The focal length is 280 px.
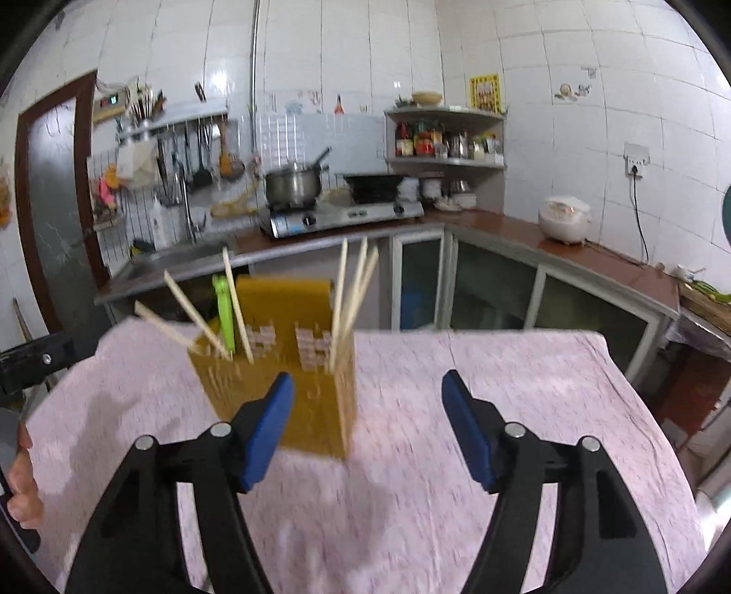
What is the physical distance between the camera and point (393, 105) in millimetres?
1508

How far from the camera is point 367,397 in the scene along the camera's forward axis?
344 millimetres

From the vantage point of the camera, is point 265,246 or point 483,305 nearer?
point 265,246

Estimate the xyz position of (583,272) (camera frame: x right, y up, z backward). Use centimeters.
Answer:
(74.1, 9.4, -74.8)

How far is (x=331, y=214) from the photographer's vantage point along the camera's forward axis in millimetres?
1081

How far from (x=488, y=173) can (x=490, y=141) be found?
0.23 metres

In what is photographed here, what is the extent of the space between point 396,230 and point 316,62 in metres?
1.14

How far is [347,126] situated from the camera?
1438mm

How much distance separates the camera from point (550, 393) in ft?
1.04

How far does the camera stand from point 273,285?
0.27 metres

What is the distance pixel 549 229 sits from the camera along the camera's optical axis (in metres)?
1.02

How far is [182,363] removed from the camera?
388 millimetres

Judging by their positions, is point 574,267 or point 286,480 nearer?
point 286,480

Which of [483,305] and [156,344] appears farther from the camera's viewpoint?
[483,305]

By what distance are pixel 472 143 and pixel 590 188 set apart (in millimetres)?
738

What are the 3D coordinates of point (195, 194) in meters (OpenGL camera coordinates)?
(-0.841, 0.518, -1.137)

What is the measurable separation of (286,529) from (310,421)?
0.373 feet
